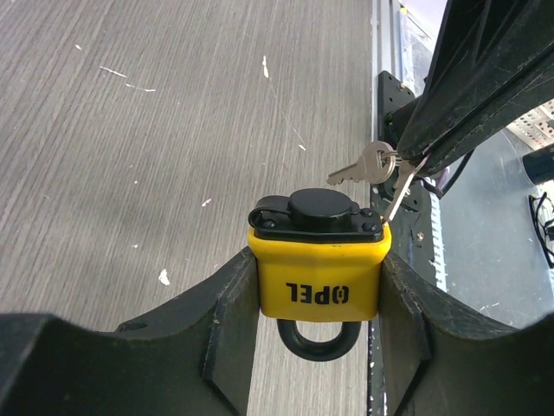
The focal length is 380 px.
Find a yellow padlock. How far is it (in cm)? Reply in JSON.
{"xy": [319, 240], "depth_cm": 12.3}
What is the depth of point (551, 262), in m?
0.697
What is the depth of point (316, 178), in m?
0.372
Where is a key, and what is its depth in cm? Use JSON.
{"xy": [373, 168], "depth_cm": 16.1}
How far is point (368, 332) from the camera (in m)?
0.349
